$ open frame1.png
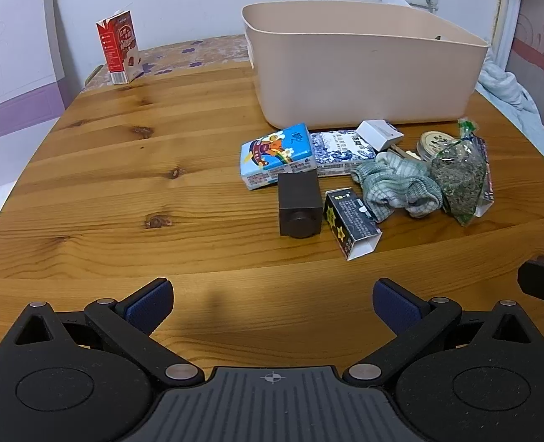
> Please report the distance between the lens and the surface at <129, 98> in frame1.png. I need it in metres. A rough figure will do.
0.44
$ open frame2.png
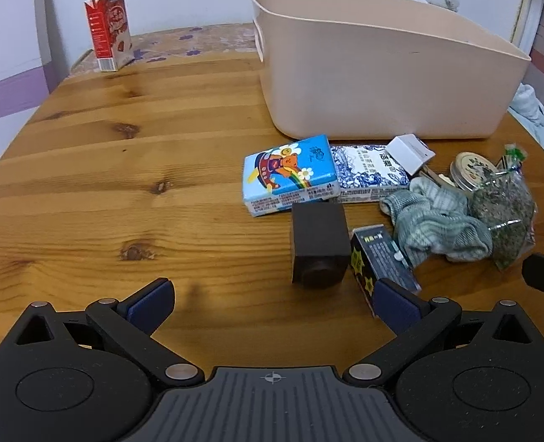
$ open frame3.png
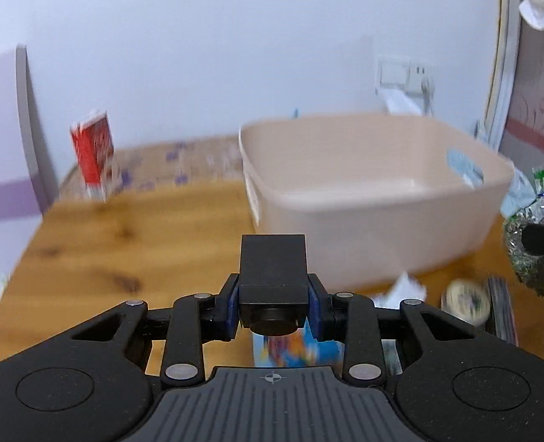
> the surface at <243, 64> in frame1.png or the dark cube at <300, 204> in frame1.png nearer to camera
dark cube at <300, 204> in frame1.png
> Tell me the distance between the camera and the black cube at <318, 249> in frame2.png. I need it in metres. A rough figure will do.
0.17
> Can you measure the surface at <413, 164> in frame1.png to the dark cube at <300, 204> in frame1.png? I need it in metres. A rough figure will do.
0.12
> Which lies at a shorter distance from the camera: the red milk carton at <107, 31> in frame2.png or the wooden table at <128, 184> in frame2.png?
wooden table
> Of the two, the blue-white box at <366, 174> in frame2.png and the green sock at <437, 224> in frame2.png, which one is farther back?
blue-white box
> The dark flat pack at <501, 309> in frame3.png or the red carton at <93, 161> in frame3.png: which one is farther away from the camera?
red carton
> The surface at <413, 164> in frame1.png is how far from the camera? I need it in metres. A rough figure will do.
0.26
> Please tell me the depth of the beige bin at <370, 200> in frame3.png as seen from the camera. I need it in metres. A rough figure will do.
0.22
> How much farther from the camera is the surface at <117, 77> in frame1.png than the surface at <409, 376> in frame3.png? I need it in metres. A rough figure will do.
0.42
